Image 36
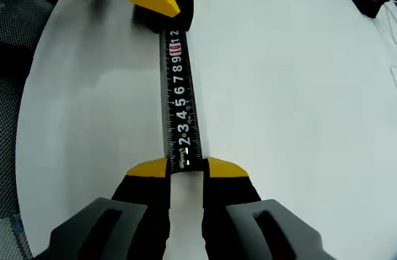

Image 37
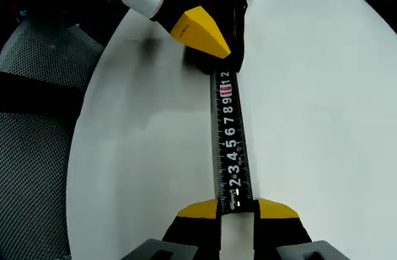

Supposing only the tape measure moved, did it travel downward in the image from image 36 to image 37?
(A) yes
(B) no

(A) yes

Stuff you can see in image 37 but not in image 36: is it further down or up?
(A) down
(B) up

(B) up

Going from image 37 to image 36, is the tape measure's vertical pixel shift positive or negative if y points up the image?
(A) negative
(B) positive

(B) positive

